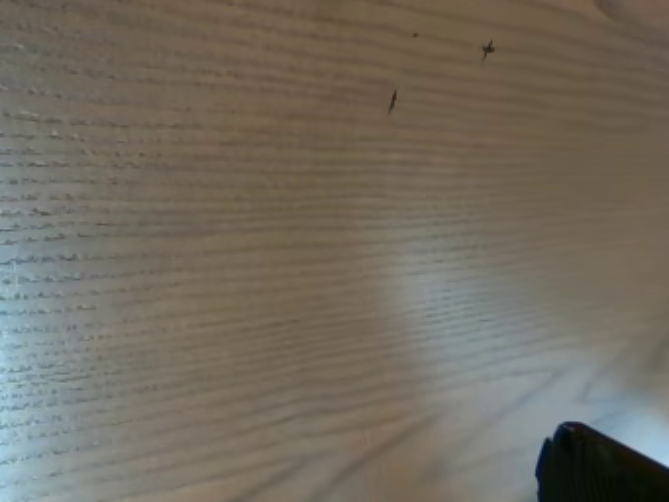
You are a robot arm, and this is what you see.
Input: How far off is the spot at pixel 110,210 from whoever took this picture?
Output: ~142mm.
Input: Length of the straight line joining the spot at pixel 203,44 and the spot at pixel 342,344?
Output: ~126mm.
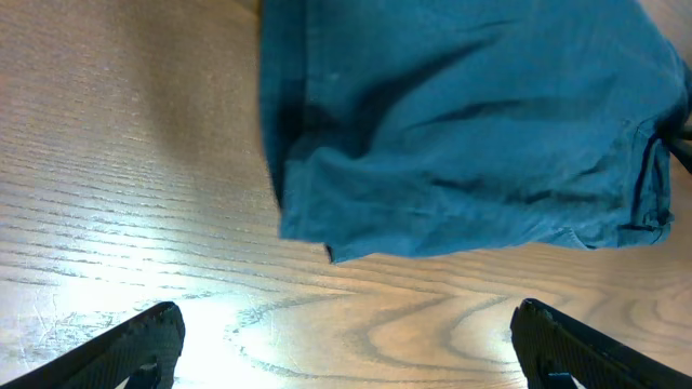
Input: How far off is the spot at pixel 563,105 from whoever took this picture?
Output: ~351mm.
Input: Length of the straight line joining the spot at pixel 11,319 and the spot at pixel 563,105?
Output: ~465mm.
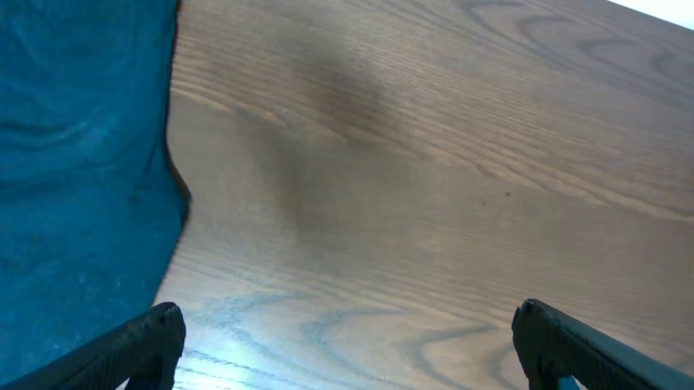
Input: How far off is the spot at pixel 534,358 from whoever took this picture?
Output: ~87mm.
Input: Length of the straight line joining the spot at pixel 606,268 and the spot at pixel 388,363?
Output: ~314mm.
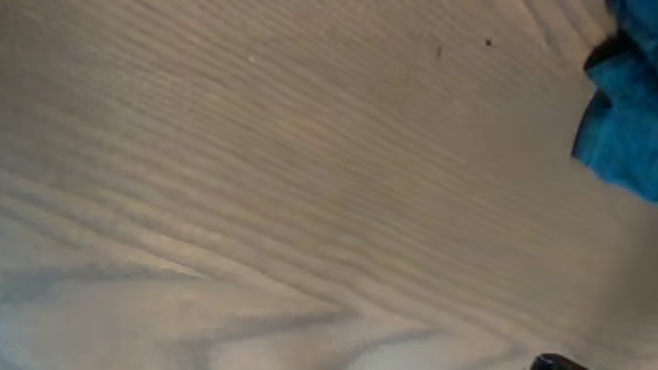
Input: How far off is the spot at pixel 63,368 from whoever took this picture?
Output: ~273mm.
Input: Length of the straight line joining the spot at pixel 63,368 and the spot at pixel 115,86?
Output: ~122mm.
